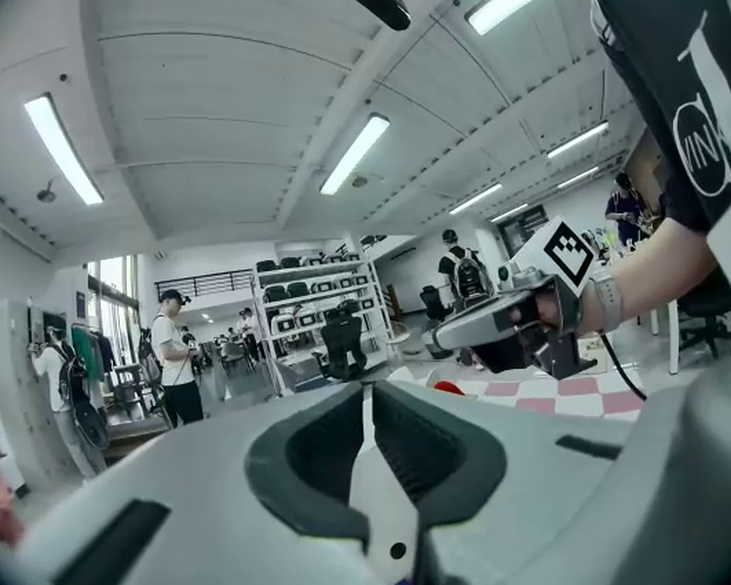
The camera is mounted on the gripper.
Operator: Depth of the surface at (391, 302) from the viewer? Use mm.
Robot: about 4778 millimeters
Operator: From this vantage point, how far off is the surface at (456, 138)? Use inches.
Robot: about 93.3 inches
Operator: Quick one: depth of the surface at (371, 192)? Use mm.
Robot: about 3206 millimeters
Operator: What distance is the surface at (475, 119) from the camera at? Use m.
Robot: about 2.034 meters
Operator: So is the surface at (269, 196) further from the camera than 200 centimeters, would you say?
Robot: yes
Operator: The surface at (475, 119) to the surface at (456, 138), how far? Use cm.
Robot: about 38.8 centimeters
